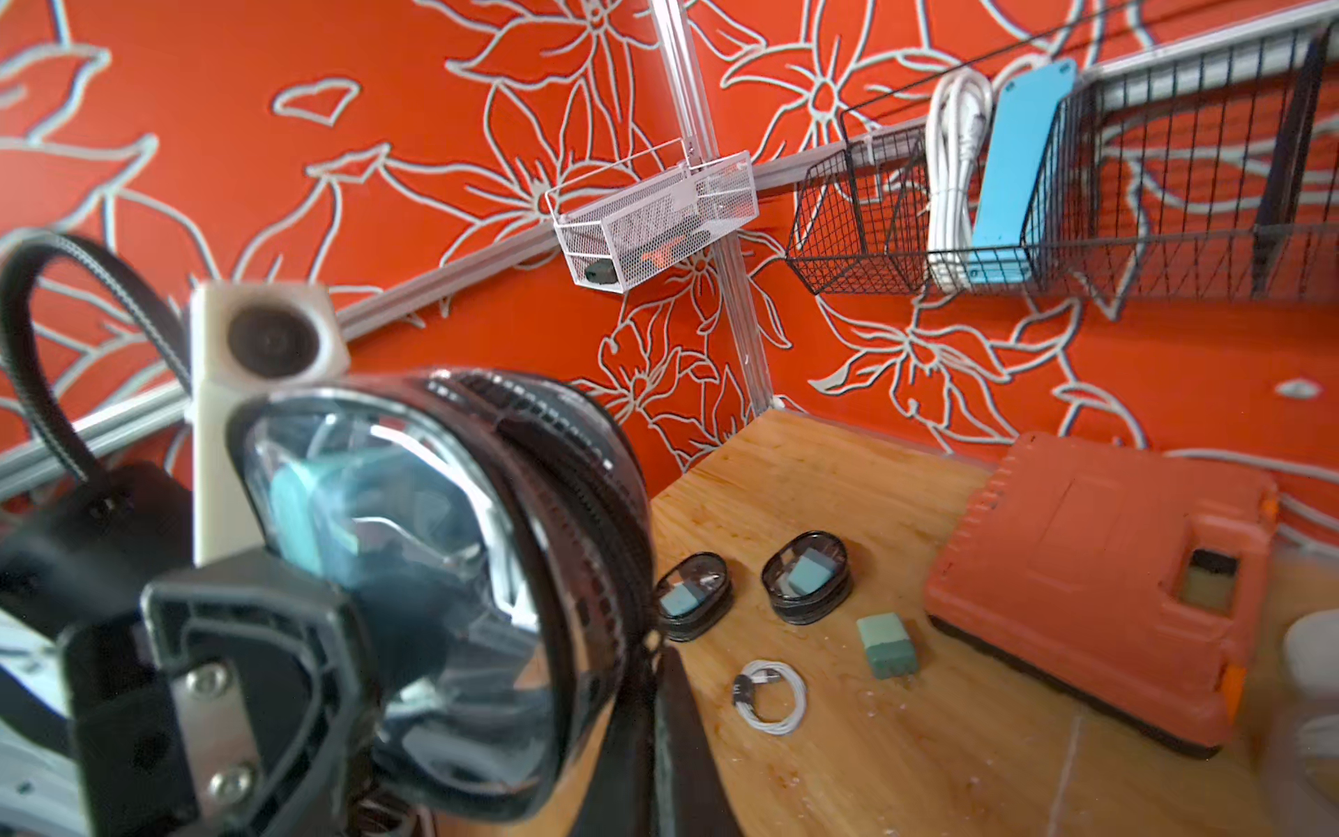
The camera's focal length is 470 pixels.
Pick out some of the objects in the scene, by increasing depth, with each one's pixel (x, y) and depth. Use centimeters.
- light blue box: [1024, 118], 37.2 cm
- orange plastic tool case: [1132, 582], 37.9 cm
- coiled white cable: [959, 114], 40.5 cm
- green sponge block: [890, 651], 42.7 cm
- coiled white cable: [759, 672], 47.7 cm
- white metal basket: [616, 242], 55.2 cm

